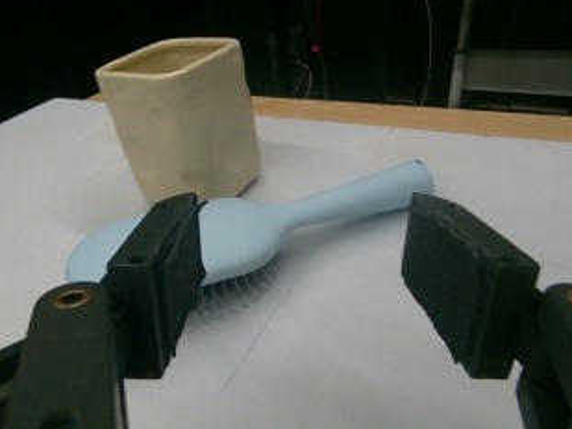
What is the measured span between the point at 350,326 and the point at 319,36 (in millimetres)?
1837

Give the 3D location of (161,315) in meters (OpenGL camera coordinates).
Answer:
(-0.024, -0.019, -0.076)

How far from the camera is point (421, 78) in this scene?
5.262ft

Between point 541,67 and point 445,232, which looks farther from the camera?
point 541,67

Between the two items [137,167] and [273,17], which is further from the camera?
[273,17]

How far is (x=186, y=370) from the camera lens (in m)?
0.194

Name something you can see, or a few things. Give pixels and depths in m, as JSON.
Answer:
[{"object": "cup", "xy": [180, 117], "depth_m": 0.244}, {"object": "brush", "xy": [250, 228], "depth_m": 0.218}]

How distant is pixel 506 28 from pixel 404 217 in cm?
153.1

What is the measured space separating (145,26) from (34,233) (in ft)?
3.946

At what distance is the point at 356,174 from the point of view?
0.320 metres

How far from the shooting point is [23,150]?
1.465ft

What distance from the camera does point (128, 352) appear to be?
74mm

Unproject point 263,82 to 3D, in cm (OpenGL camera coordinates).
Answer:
(-10.2, 60.4, -183.2)

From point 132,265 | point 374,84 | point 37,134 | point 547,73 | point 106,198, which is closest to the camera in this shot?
point 132,265

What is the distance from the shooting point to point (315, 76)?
1957 millimetres

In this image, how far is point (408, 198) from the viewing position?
0.858 ft

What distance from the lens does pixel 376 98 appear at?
5.860ft

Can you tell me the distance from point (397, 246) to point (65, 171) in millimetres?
324
